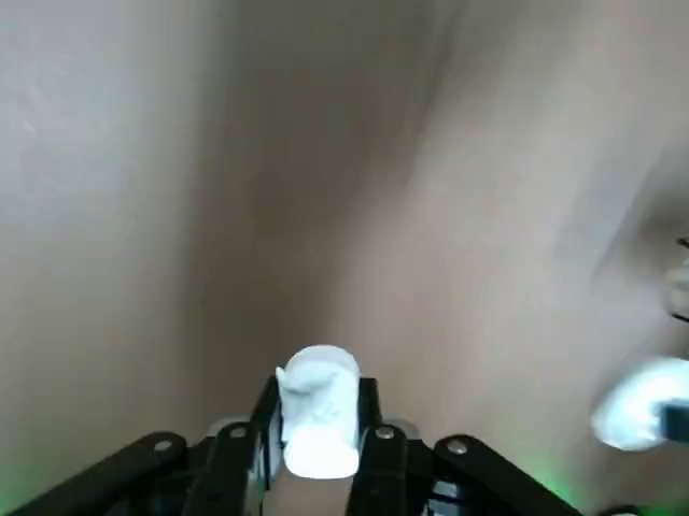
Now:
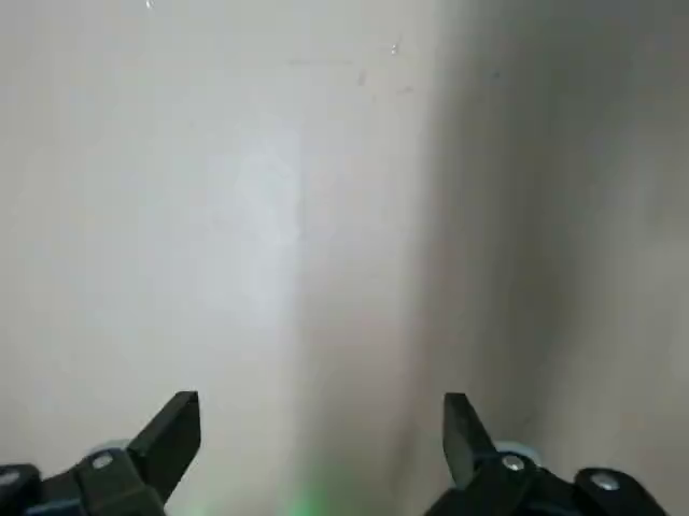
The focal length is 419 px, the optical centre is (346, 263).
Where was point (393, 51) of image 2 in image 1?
out of view
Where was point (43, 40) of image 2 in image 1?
out of view
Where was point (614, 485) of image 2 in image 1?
on the gripper
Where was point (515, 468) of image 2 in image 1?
on the gripper
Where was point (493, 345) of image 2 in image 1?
[228, 304]
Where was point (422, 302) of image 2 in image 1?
[124, 247]
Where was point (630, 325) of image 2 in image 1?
[385, 279]
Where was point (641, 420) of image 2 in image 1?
[396, 380]
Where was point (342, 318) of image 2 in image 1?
[0, 268]
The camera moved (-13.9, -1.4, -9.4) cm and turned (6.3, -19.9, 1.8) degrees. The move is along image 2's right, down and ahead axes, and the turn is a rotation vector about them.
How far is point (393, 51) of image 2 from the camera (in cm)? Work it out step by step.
Match in image 1: out of view, so can't triangulate
Estimated depth ≈ 39.0 cm
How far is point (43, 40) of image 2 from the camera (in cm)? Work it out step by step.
Match in image 1: out of view, so can't triangulate
Estimated depth ≈ 41.6 cm
